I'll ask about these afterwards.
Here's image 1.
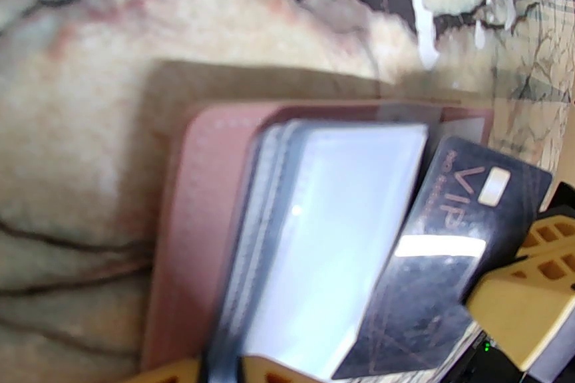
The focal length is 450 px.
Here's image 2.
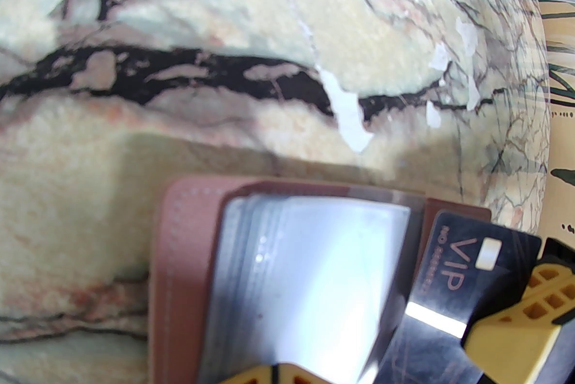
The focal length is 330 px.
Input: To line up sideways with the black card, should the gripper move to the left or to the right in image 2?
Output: right
